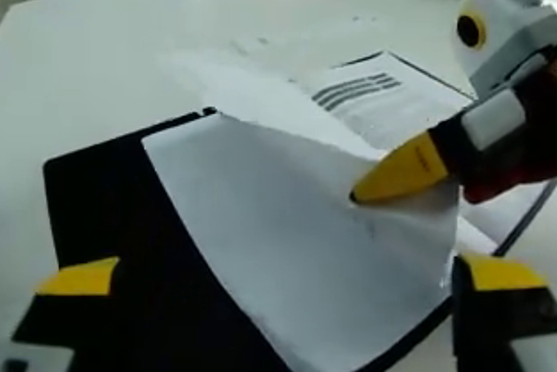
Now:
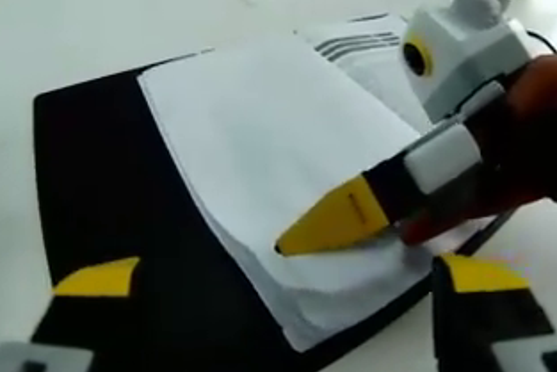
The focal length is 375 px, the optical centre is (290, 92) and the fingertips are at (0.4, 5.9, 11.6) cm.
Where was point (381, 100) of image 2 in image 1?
[379, 147]
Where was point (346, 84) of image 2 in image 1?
[344, 134]
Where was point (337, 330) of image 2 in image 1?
out of view
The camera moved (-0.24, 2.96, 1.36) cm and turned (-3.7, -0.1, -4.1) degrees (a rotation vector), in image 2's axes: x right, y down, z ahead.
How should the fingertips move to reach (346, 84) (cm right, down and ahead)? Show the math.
Same point in image 1: (344, 134)
Lens distortion: small
With the camera's turn undone = (344, 134) rotated by (3.7, 0.1, 4.1) degrees = (342, 113)
Shift in y = 113 − 84 = 29 px
Pixels from centre = 113 − 92 = 21 px
Depth = (focal length × move down − pixels from centre × move ahead) ÷ shift = (375 × 2.96 − 21 × 1.36) ÷ 29 = (1110 − 28.56) ÷ 29 = 1081.44 ÷ 29 = 37.3 cm
Right of the camera = (x − centre x) × depth ÷ focal length = (346 − 290) × 37.3 ÷ 375 = 5.6 cm
Down from the camera = (y − centre y) × depth ÷ focal length = (84 − 92) × 37.3 ÷ 375 = -0.8 cm
From the fingertips = (right, down, depth) − fingertips = (5.6, -0.8, 37.3) − (0.4, 5.9, 11.6) = (5.2, -6.7, 25.7) cm
Between the fingers? no
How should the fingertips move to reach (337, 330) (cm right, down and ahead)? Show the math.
Same point in image 1: out of view, so can't triangulate
Estimated depth ≈ 17.5 cm
Right of the camera ≈ 2.6 cm
Down from the camera ≈ 13.1 cm
From the fingertips = (right, down, depth) − fingertips = (2.6, 13.1, 17.5) − (0.4, 5.9, 11.6) = (2.2, 7.2, 5.9) cm
Between the fingers? no
